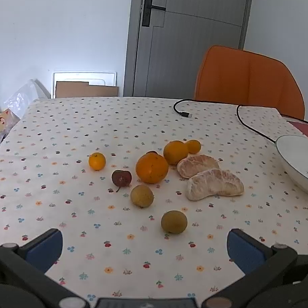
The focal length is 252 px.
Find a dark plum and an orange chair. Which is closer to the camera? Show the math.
Dark plum: pixel (121, 177), depth ≈ 32.0 cm
Orange chair: pixel (248, 81), depth ≈ 86.3 cm
Depths: 32.0 < 86.3
Closer to the camera: dark plum
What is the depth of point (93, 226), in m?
0.267
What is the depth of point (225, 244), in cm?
26.2
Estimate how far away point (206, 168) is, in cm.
36.7
